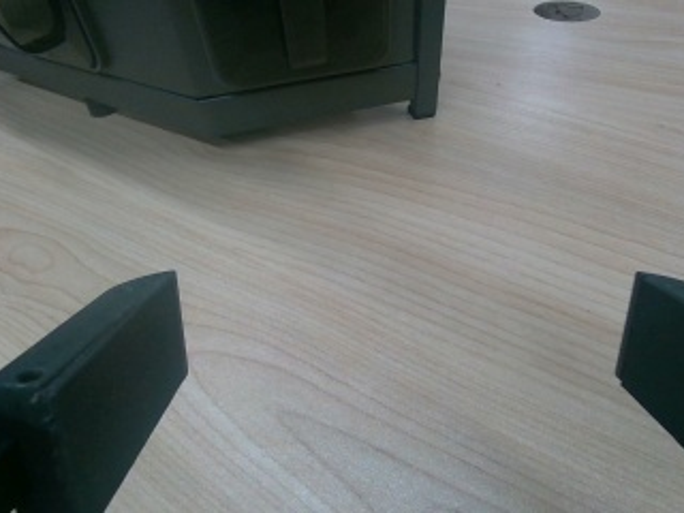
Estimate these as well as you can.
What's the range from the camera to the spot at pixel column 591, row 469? about 11 cm
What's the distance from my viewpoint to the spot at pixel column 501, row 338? about 14 cm
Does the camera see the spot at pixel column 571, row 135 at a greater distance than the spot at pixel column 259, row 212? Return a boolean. true
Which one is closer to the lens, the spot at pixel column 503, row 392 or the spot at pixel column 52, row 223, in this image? the spot at pixel column 503, row 392
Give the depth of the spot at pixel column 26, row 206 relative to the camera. about 21 cm
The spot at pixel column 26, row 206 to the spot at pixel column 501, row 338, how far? about 20 cm
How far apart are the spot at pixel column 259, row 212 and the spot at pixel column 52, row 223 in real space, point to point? about 9 cm
